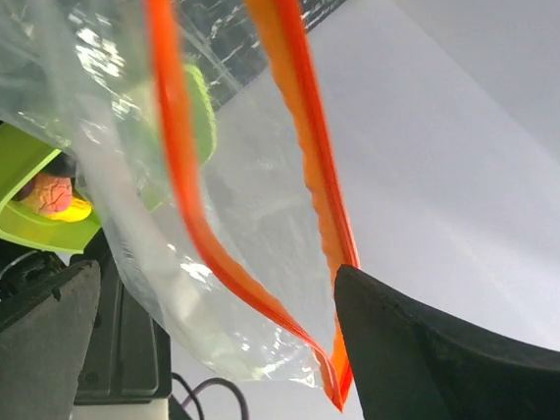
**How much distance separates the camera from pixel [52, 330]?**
Its depth is about 0.100 metres.

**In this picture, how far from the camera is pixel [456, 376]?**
0.075 metres, roughly.

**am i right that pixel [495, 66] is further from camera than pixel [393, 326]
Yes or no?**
Yes

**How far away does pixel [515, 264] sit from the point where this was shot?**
Pixel [515, 264] sits about 0.845 metres away.

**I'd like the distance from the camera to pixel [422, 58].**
Maybe 0.885 metres.

